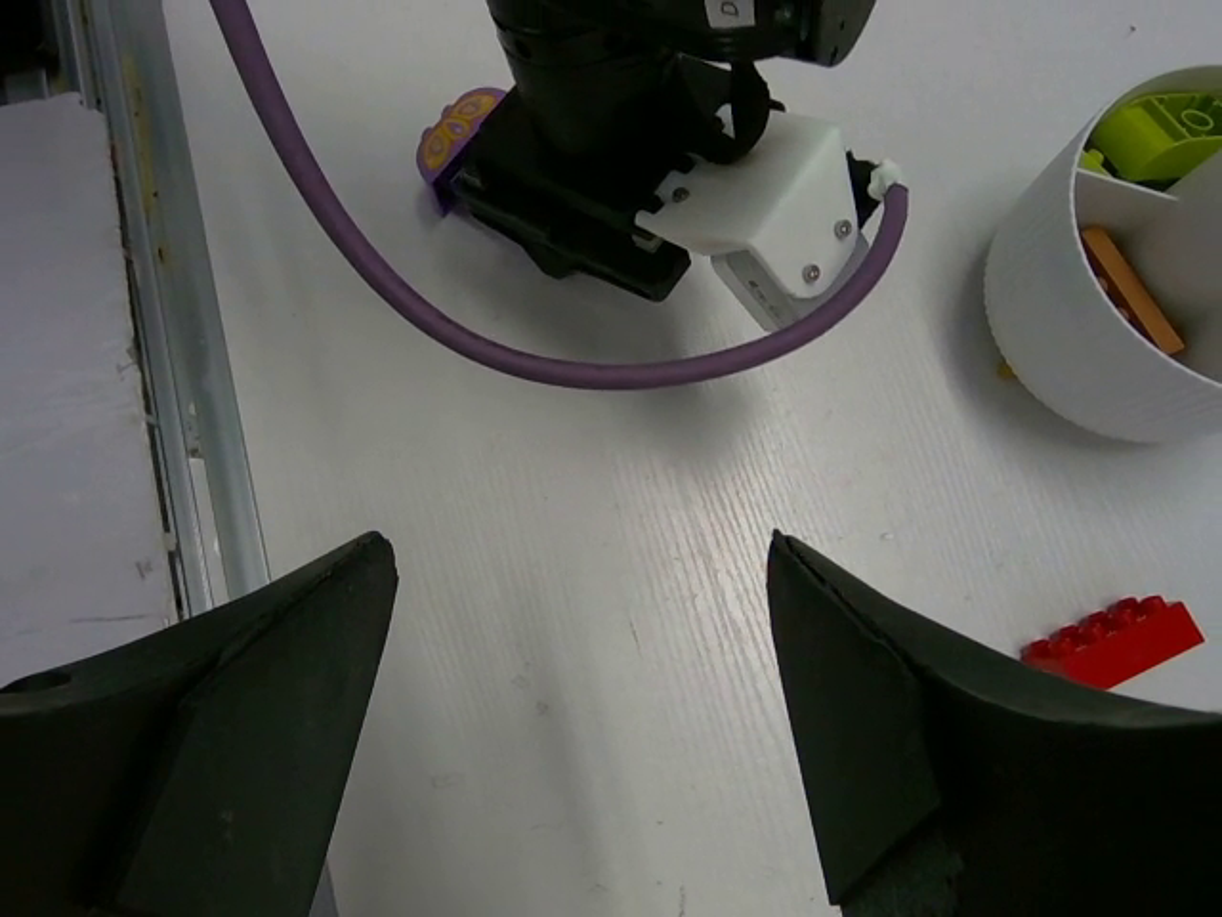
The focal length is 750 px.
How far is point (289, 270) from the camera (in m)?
0.381
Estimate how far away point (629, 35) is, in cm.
20.9
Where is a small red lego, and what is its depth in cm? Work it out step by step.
Position in the image: (1131, 639)
Opposite edges: (1096, 612), (1127, 680)
Apparent size = √((1127 - 1096)² + (680 - 612)²) = 75 px
Actual size ≈ 3.5 cm
Distance = focal length × actual size / apparent size = 750 × 3.5 / 75 = 35.0 cm
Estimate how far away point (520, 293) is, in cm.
38.1
